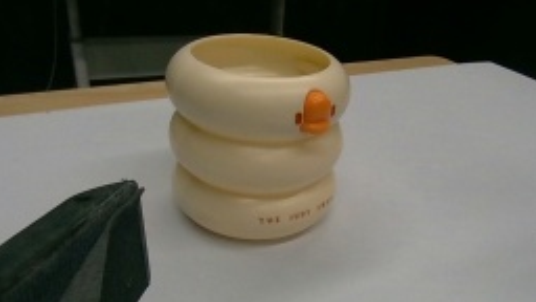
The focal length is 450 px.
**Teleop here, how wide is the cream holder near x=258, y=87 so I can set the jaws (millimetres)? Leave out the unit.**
94

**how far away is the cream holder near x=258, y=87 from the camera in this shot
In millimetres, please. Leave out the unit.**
220

